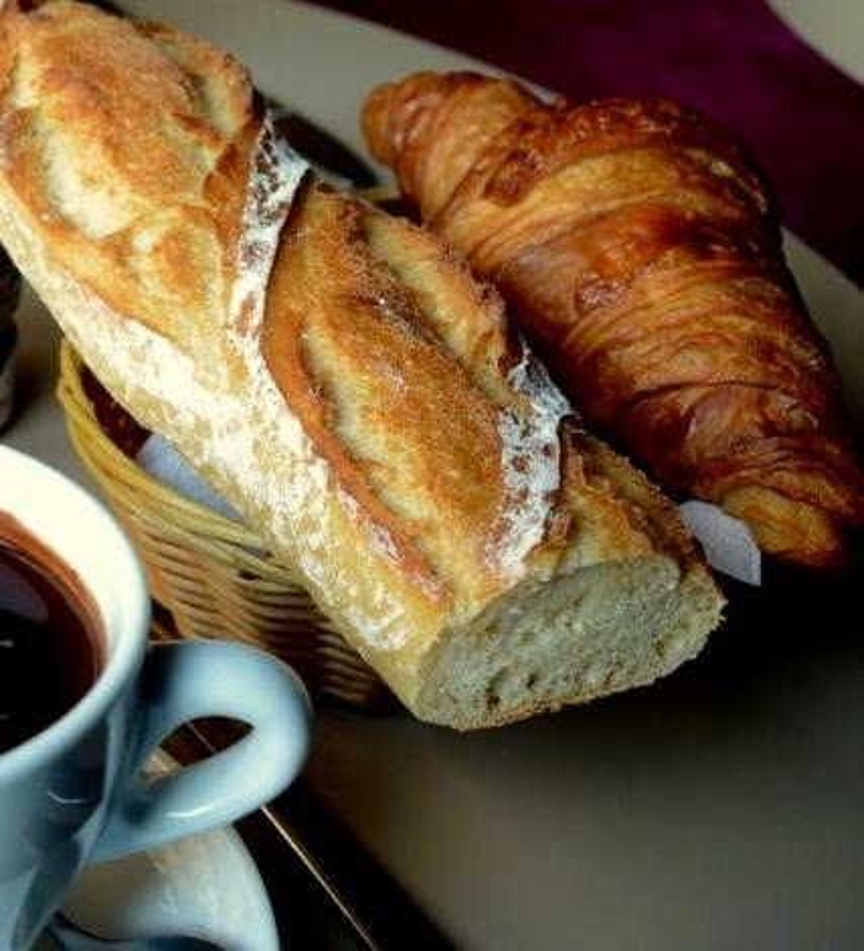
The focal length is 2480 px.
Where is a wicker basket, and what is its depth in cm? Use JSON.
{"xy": [209, 557], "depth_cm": 58.4}
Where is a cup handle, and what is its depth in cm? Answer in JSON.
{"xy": [221, 771], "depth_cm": 47.5}
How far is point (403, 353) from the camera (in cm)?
56.8
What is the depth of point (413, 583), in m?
0.535
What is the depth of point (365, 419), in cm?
55.8
